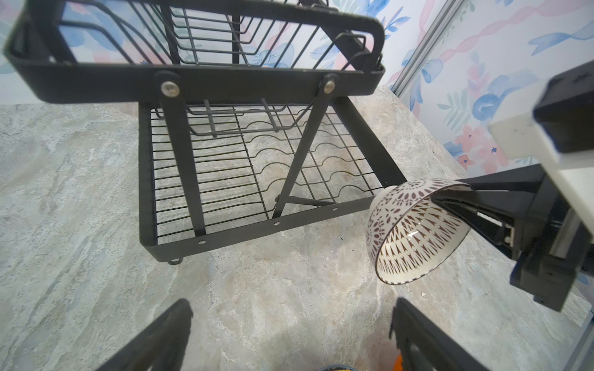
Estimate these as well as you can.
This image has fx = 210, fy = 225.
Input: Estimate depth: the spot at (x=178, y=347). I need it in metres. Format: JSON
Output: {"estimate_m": 0.083}
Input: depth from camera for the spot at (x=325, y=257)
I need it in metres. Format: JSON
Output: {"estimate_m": 0.340}
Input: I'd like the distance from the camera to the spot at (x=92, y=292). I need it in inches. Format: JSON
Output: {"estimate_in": 9.6}
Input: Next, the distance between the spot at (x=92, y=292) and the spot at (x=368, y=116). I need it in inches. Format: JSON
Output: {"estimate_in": 25.6}
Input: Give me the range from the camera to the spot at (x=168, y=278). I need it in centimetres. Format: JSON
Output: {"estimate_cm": 27.1}
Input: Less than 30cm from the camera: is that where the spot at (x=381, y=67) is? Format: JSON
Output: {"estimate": true}
